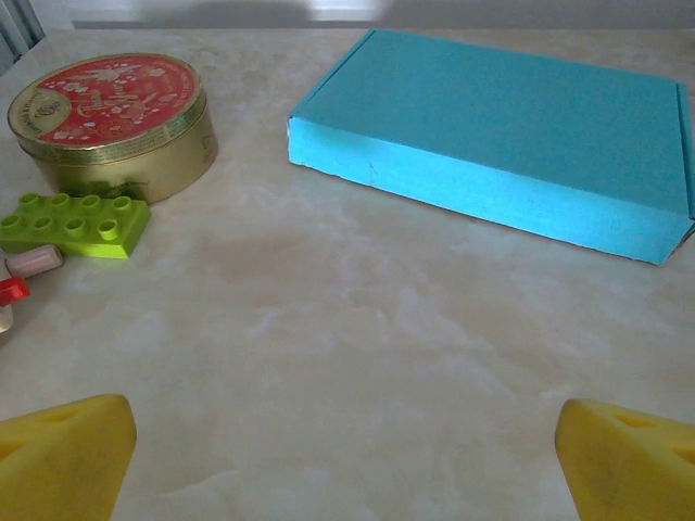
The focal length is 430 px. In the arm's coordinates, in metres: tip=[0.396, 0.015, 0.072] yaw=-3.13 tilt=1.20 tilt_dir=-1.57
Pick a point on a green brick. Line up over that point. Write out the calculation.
Green brick: pixel (74, 225)
Where the gripper would land: (338, 494)
Gap right in the picture: about -0.128 m
Gap up in the picture: about 0.111 m
Picture right, in the arm's axes = (cos(yaw), sin(yaw)) = (cos(-3.13), sin(-3.13)) = (-1.000, -0.012)
Picture up, in the arm's axes = (-sin(yaw), cos(yaw)) = (0.012, -1.000)
Move = gap right * picture right + gap up * picture up = -0.128 * (-1.000, -0.012) + 0.111 * (0.012, -1.000) = (0.129, -0.109) m
New position = tip + move = (0.396, 0.015) + (0.129, -0.109) = (0.525, -0.094) m
Length of the move = sqrt(0.129^2 + (-0.109)^2) = 0.169 m
Lined up before moving (within 0.02 m)? 0.169 >= 0.02, so no
